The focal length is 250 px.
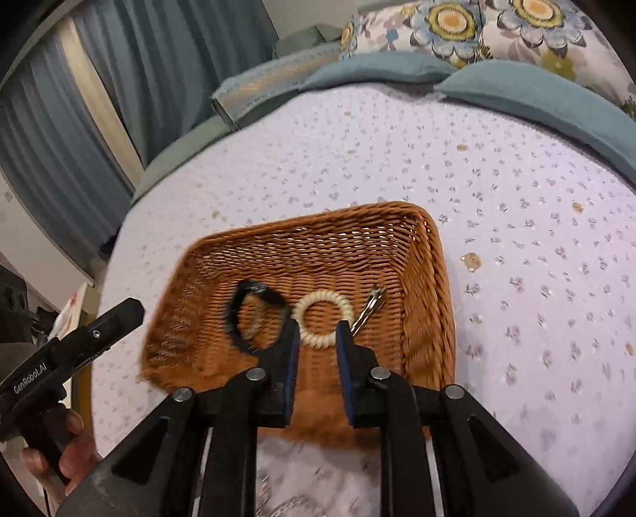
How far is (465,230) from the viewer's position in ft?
0.78

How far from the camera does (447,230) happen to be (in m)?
0.24

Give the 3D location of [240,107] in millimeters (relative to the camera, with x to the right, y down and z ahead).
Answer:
(-331, -680, 866)

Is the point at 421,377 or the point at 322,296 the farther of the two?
the point at 322,296

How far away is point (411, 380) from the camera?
0.15 meters

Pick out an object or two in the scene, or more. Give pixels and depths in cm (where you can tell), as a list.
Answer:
- cream coil bracelet (324, 320)
- black band (239, 318)
- silver clip (371, 308): 20.2 cm
- bed (516, 199): 24.0 cm
- wicker basket (421, 278): 17.2 cm

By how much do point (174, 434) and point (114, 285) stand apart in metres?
0.59

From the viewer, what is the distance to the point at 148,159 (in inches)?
62.83

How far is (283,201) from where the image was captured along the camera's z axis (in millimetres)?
387

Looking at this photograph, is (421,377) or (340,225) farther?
(340,225)

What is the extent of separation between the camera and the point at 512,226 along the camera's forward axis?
22.5cm

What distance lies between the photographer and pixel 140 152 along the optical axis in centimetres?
146.6

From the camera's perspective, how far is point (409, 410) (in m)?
0.06

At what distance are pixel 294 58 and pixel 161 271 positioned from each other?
1.12 m

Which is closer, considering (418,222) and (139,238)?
(418,222)

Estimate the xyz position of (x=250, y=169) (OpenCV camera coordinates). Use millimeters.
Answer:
(-155, -221, 525)

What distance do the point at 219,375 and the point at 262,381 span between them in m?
0.17

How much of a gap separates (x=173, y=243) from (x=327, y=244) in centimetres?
36.3
